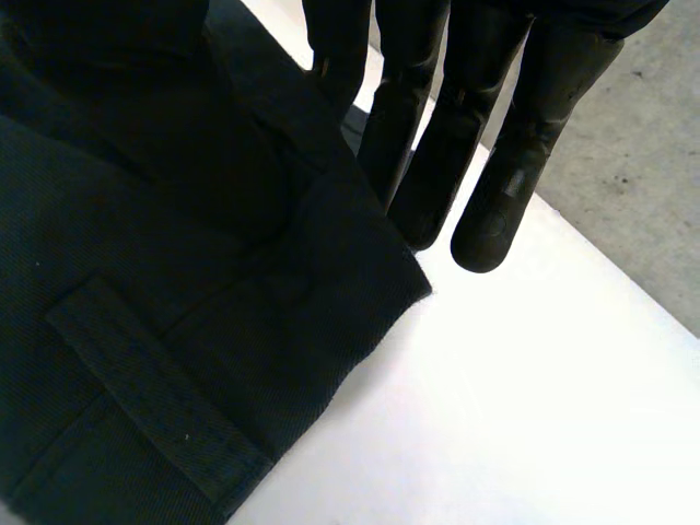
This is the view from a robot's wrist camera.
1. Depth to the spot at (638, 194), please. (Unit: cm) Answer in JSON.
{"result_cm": 50.6}
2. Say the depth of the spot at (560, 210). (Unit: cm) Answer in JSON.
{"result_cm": 55.8}
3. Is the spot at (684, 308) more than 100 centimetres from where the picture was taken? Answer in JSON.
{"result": false}
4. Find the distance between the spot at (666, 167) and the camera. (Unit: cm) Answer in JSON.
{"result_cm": 48.3}
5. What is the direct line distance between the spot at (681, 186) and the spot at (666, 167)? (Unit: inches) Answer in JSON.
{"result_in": 1.0}
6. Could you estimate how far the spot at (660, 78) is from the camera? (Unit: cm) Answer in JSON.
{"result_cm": 46.7}
